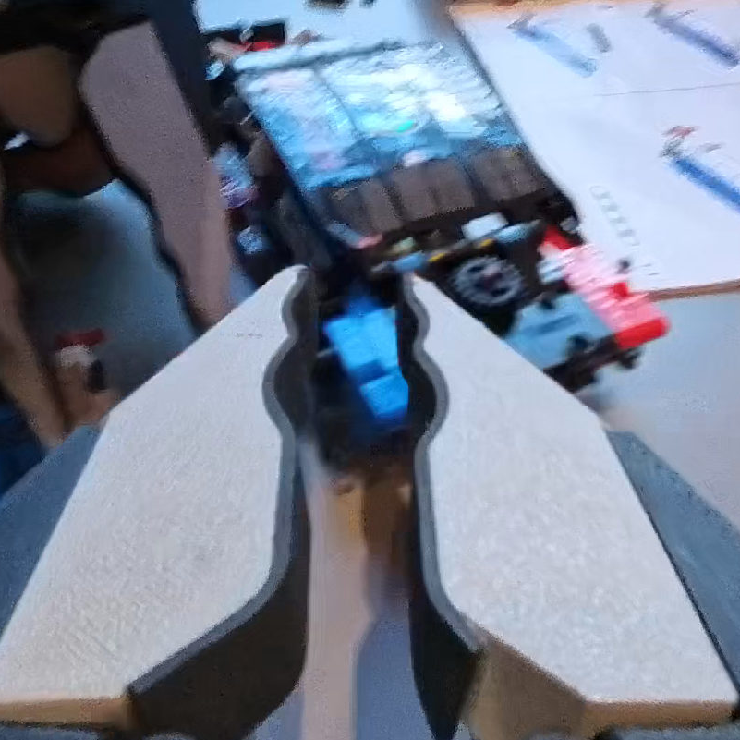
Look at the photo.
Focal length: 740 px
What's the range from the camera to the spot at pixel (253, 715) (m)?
0.073 meters.
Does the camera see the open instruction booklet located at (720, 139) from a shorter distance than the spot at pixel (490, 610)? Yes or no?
No.
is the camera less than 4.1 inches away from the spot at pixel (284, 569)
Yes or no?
Yes.
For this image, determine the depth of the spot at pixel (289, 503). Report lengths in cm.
8.5 centimeters.
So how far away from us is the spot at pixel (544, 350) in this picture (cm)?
19.8 centimeters.
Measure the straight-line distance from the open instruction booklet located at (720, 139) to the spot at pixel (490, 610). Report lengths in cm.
34.1 centimeters.
